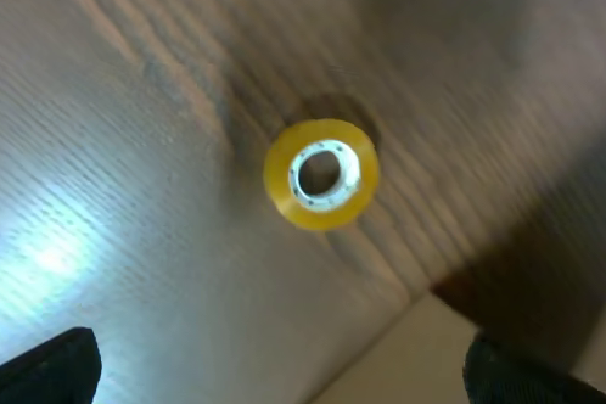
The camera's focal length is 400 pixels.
width of the tape roll: 6 cm.
depth at the tape roll: 20 cm.
